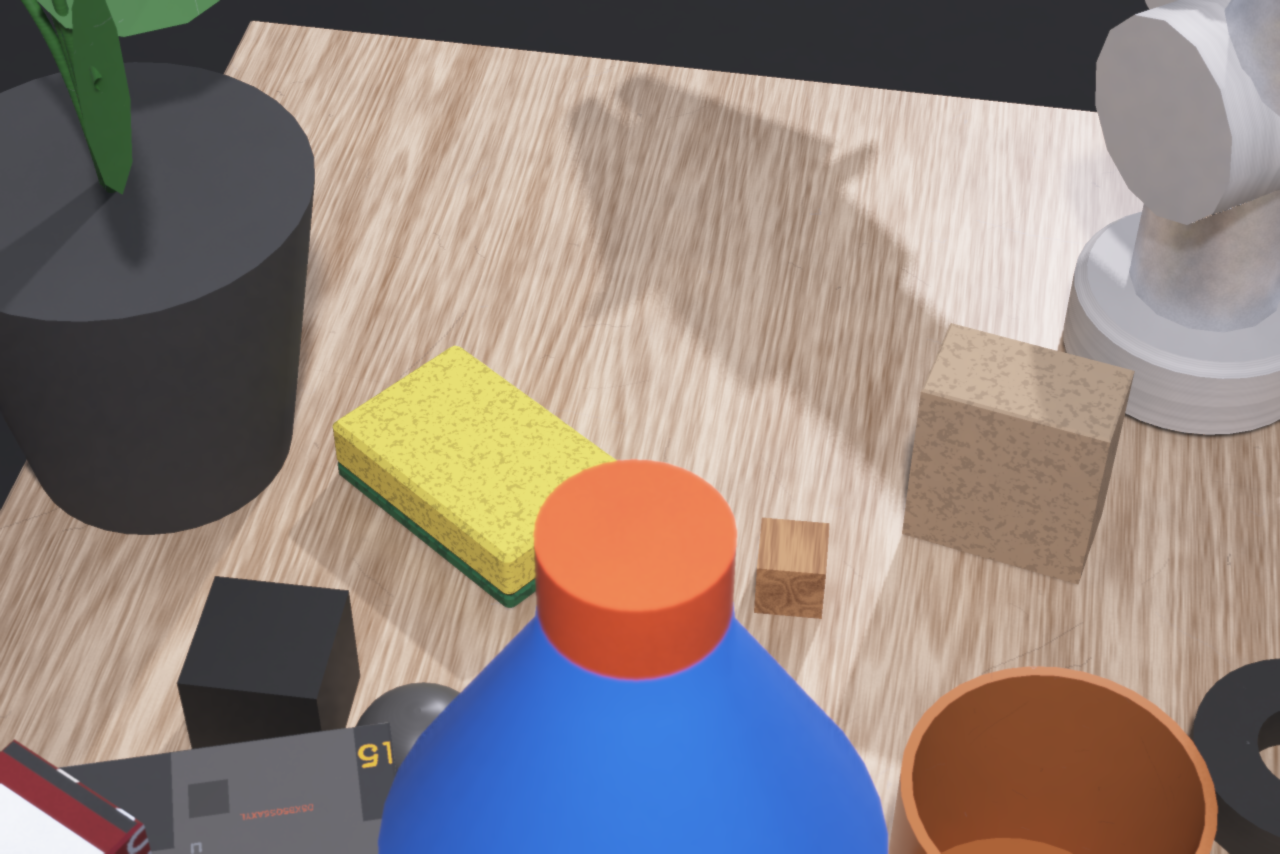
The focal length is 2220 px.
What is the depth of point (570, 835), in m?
0.342
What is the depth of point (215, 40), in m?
2.530
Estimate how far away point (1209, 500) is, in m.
0.757
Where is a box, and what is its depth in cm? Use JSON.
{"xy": [1014, 451], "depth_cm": 69.9}
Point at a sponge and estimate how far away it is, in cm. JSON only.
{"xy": [463, 466], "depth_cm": 73.1}
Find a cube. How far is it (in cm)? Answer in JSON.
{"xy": [791, 568], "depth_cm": 70.5}
